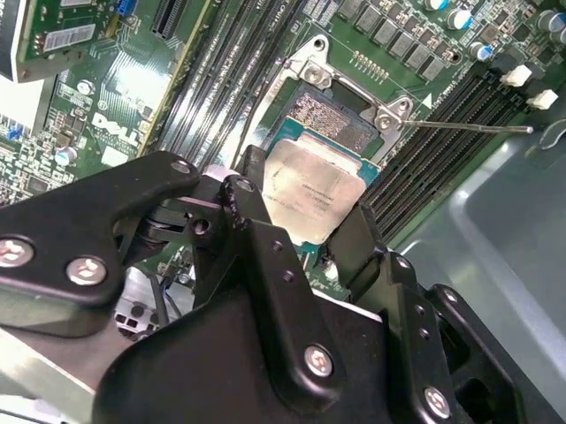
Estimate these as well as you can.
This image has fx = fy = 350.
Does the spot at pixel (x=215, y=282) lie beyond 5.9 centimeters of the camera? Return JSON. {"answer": true}
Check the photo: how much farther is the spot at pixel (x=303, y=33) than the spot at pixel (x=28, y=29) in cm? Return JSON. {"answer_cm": 6.2}
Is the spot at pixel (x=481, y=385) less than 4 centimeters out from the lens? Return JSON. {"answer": false}
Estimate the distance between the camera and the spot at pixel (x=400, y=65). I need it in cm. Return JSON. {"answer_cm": 17.8}
